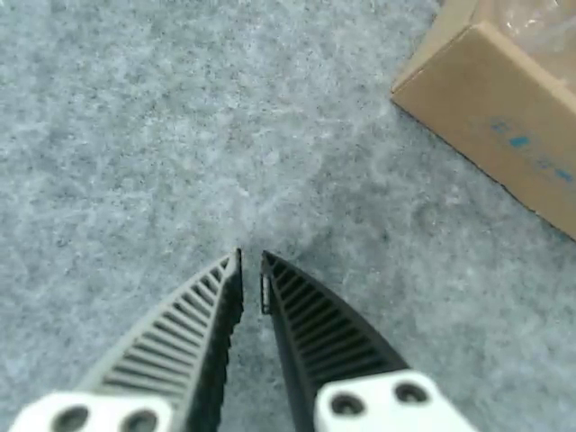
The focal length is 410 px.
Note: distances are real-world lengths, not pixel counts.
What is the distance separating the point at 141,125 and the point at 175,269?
56 millimetres

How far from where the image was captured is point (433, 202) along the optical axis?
0.174 m

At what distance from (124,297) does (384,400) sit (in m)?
0.103

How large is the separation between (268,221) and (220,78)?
60mm

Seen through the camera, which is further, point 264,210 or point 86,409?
point 264,210

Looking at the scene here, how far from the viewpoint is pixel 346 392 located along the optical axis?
0.074 m

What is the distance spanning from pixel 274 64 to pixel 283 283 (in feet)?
0.317

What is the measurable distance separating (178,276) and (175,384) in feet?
0.208

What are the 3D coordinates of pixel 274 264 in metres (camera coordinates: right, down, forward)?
(-0.004, 0.013, 0.126)

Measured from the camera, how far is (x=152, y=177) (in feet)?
0.497

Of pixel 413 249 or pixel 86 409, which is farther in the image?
pixel 413 249

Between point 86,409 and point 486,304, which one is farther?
point 486,304

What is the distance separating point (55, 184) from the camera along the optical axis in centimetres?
14.5

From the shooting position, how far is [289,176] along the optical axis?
162 mm

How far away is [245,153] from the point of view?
16.0 centimetres

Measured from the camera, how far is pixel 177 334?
10.1cm

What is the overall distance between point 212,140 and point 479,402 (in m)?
0.150

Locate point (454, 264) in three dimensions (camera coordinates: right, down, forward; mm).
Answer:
(70, 18, 172)

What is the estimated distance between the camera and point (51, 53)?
0.150m

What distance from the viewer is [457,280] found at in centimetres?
17.1

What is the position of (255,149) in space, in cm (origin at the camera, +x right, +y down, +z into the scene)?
(-1.3, -2.9, 16.1)
